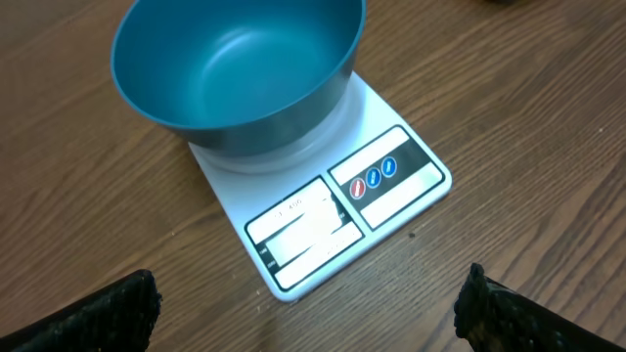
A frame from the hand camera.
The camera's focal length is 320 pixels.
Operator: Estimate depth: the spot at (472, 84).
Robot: about 0.279 meters
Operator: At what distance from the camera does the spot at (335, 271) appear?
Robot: about 0.216 meters
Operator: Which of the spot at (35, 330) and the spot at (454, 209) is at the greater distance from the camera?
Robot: the spot at (454, 209)
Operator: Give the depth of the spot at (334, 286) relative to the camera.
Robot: about 0.223 meters
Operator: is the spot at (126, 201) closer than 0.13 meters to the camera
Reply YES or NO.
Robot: NO
